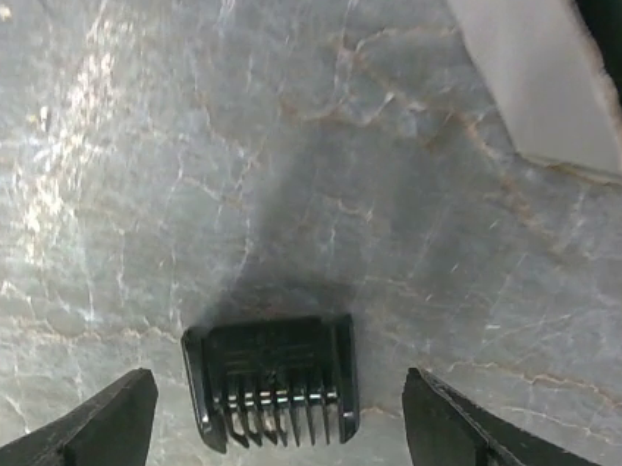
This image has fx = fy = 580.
Prompt: If the white box at pixel (531, 47) were picked up and set down at the squarish black comb attachment, which way would it have moved across the image: left or right?
a) left
b) right
Response: a

Prompt: For moving the squarish black comb attachment to the white box at pixel (531, 47), state the direction in the image: up or down.
a) up
b) down
Response: a

Prompt: The white box at pixel (531, 47) is fixed. To meet it, should the squarish black comb attachment go farther from the camera or closer to the camera? Pick one of those two.
a) closer
b) farther
Response: a

Prompt: Is the 2.8 cm finger gap too small to fit the squarish black comb attachment?
a) No
b) Yes
Response: b

